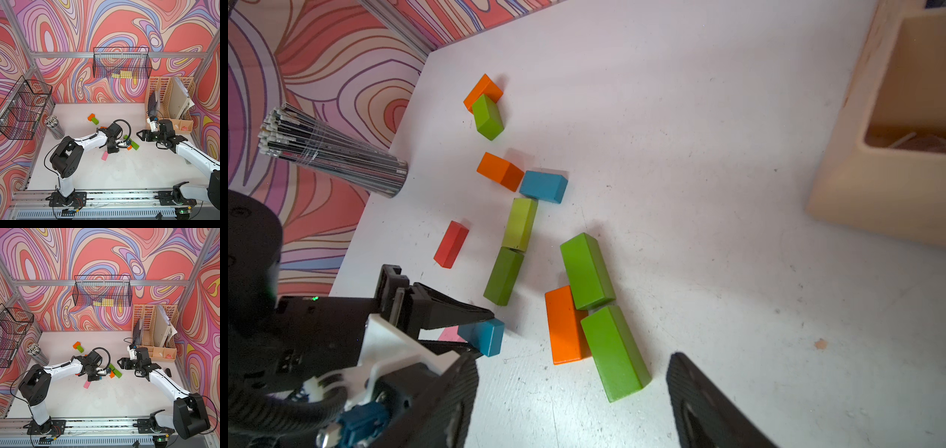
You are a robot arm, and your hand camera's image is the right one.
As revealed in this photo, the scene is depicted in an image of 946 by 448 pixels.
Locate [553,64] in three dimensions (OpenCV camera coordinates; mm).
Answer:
(-33, -227, 384)

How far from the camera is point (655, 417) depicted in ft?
0.646

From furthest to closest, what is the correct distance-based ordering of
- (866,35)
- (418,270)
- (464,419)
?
(418,270) > (866,35) > (464,419)

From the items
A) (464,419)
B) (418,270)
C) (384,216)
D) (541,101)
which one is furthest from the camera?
(384,216)

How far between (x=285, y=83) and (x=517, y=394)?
2.359 ft

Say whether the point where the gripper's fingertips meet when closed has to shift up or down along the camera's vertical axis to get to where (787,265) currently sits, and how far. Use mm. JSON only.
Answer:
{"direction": "up", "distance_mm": 22}

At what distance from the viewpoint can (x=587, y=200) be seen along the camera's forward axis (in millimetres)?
285

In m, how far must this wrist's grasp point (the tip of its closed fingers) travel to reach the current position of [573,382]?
0.167

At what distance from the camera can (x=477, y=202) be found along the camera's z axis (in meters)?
0.383

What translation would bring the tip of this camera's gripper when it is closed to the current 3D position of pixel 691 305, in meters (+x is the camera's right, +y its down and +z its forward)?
(0.095, 0.012, 0.110)

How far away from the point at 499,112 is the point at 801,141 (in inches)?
15.47

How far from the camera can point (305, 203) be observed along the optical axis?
1.799 ft

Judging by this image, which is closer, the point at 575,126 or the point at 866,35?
the point at 866,35

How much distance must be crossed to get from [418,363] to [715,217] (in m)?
0.237

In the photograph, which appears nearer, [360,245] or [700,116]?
[700,116]

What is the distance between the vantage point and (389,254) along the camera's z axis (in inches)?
18.57

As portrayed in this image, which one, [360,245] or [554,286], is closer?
[554,286]

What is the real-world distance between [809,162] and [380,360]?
32.6 centimetres

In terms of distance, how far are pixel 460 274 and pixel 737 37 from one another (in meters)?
0.417

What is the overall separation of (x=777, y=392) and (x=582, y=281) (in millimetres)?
152

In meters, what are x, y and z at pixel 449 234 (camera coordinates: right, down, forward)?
(-0.186, 0.015, 0.372)

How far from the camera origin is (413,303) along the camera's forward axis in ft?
0.656

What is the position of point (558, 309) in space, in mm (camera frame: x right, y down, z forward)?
(-15, 73, 232)

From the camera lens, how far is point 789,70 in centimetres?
21.7

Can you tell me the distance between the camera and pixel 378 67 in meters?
0.615

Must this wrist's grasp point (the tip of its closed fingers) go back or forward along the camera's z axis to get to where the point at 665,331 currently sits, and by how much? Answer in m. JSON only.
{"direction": "forward", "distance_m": 0.114}

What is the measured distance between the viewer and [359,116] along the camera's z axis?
60.0 centimetres
